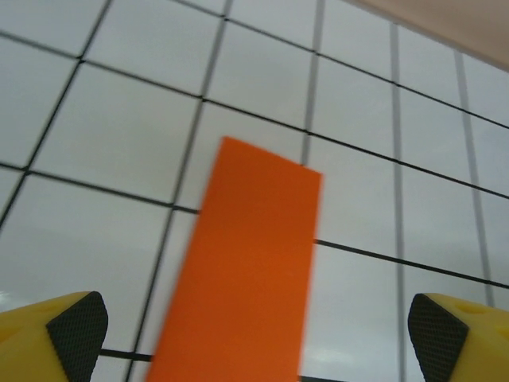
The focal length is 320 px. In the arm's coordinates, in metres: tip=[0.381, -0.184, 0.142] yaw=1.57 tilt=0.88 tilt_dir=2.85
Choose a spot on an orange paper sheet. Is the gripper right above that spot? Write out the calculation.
Orange paper sheet: pixel (234, 326)
Going straight down, the gripper lands at: (191, 311)
Gap right in the image ≈ 0.030 m
Gap up in the image ≈ -0.009 m
Image right, in the arm's axes = (cos(yaw), sin(yaw)) = (cos(1.57), sin(1.57)) = (0.001, 1.000)
Image up, in the arm's axes = (-sin(yaw), cos(yaw)) = (-1.000, 0.001)
Move = gap right · image right + gap up · image up = 0.030 · (0.001, 1.000) + (-0.009) · (-1.000, 0.001) = (0.009, 0.030) m
New position = tip + move = (0.381, -0.184) + (0.009, 0.030) = (0.390, -0.154) m
Length of the move = √(0.009² + 0.030²) = 0.031 m
Lined up (within 0.02 m)? 0.031 ≥ 0.02, so no
